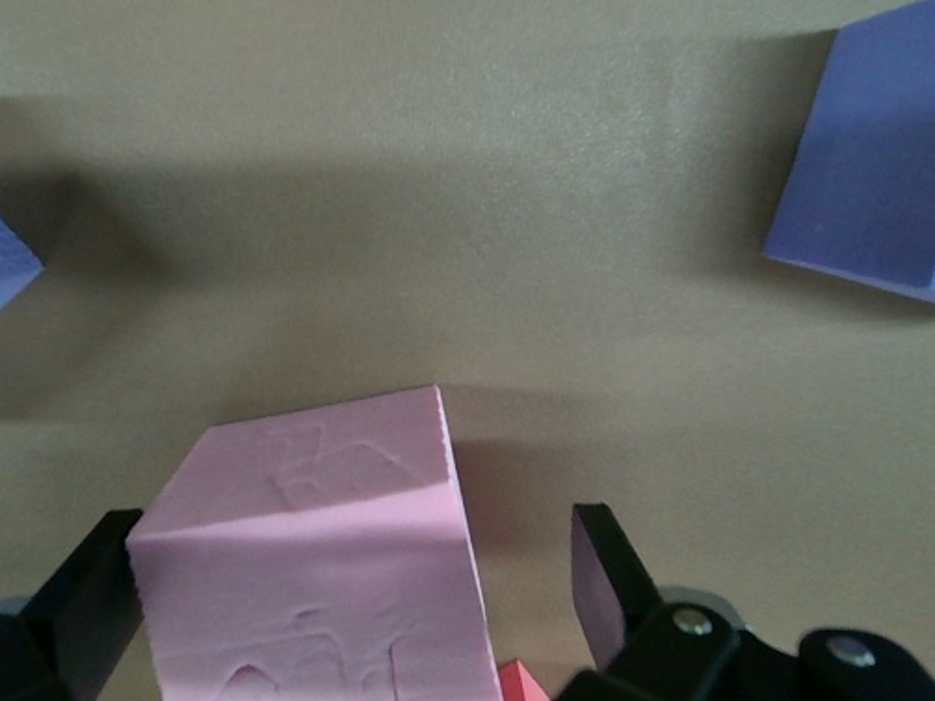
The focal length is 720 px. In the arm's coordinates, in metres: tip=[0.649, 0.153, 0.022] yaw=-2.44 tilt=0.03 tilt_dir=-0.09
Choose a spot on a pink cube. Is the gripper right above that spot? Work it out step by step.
Pink cube: at (313, 560)
Spot straight below the gripper: (360, 519)
Gap right in the image ≈ -0.006 m
Gap up in the image ≈ 0.009 m (measured parallel to the ground, though from here the point appears below the landing spot)
Image right, in the arm's axes = (cos(yaw), sin(yaw)) = (cos(-2.44), sin(-2.44)) = (-0.764, -0.645)
Image up, in the arm's axes = (-sin(yaw), cos(yaw)) = (0.645, -0.764)
Move = gap right × image right + gap up × image up = -0.006 × (-0.764, -0.645) + 0.009 × (0.645, -0.764) = (0.010, -0.003) m
Goal = tip + move = (0.649, 0.153) + (0.010, -0.003) = (0.659, 0.150) m
Distance to move = √(0.010² + (-0.003)²) = 0.010 m
Lined up (within 0.02 m)? 0.010 < 0.02, so yes
